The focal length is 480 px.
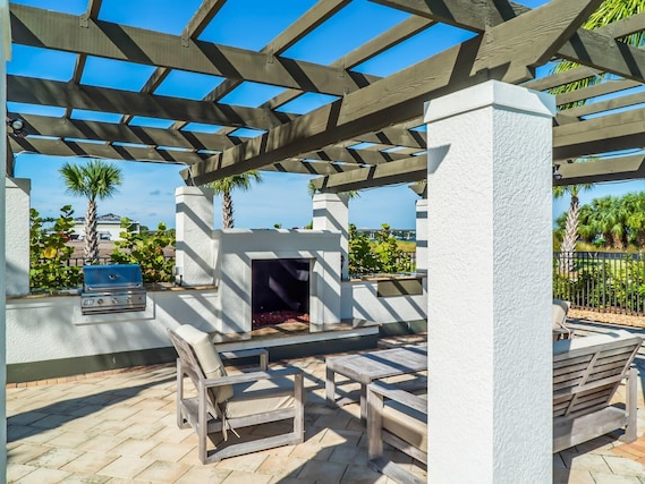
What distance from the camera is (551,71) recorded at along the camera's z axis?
9087 millimetres

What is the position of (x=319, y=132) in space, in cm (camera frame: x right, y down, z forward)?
(-4, -112, 487)

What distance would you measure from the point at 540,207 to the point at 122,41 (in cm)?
311

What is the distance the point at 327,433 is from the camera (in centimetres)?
469

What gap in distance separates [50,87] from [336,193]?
6230mm

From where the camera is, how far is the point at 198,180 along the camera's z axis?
27.8 ft

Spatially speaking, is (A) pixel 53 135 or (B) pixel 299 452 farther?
(A) pixel 53 135

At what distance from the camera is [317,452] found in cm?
426

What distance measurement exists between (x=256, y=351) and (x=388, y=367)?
1467 mm

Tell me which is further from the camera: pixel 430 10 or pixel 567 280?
pixel 567 280

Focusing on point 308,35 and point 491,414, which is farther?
point 308,35

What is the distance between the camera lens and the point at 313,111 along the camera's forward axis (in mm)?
5047

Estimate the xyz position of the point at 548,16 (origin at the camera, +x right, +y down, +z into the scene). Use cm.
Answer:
(127, -127, 270)

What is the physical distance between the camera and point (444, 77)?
3.39 meters

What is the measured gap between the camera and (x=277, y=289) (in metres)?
9.13

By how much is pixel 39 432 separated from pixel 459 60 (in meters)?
5.08

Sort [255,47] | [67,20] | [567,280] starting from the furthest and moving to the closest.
[567,280] > [255,47] > [67,20]

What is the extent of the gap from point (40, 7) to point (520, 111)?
3.23m

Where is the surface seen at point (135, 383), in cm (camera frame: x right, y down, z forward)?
(-248, 188, 634)

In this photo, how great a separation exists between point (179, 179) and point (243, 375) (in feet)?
19.1

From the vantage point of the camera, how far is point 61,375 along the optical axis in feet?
21.7

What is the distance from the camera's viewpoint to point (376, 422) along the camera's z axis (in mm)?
4041

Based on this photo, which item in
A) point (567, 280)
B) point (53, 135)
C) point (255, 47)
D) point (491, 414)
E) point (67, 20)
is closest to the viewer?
point (491, 414)
